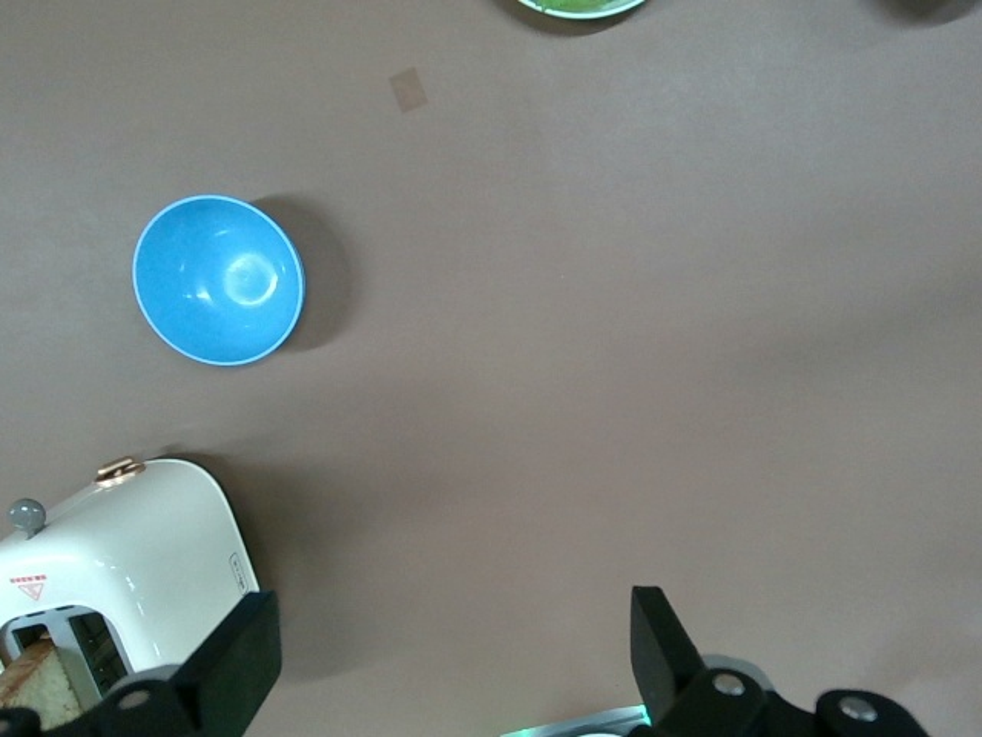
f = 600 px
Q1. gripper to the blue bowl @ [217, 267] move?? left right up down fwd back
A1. 229 mm to the left, then 123 mm up, then 355 mm forward

